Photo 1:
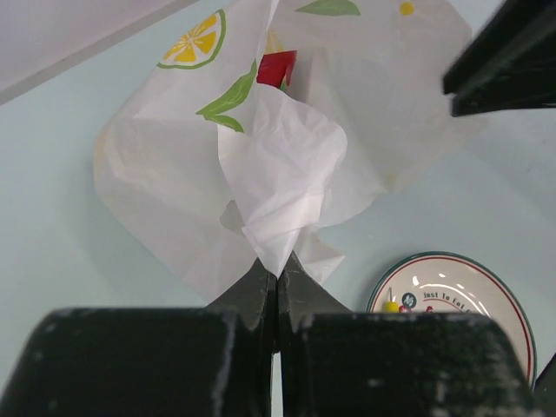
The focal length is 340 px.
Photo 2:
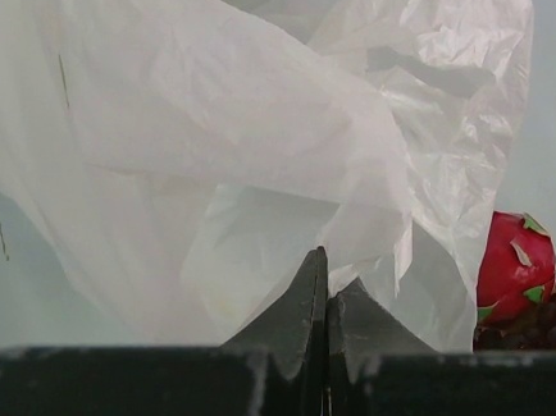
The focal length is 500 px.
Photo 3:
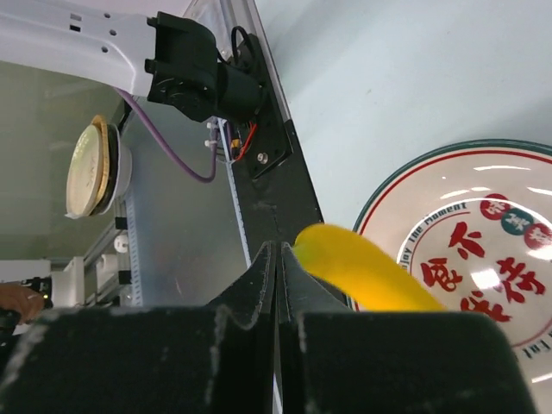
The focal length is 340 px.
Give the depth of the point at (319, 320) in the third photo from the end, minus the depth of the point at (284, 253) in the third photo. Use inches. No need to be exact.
-3in
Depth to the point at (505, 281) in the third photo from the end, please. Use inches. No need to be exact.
17in
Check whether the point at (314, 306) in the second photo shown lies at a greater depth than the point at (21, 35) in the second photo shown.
no
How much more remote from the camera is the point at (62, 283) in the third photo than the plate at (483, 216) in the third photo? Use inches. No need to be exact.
25in
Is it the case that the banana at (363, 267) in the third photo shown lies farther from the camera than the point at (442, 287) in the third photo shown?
no
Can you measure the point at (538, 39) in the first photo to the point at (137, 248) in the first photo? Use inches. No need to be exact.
15in
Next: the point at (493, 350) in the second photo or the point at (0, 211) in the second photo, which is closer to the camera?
the point at (0, 211) in the second photo
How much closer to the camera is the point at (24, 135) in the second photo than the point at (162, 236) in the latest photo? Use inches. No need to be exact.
11in
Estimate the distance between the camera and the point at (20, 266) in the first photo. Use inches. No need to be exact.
15in
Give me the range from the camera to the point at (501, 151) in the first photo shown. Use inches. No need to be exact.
19in
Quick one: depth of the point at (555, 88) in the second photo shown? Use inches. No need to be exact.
24in
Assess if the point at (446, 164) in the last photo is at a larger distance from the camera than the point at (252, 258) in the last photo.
no
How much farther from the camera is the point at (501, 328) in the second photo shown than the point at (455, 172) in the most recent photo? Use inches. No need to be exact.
6in
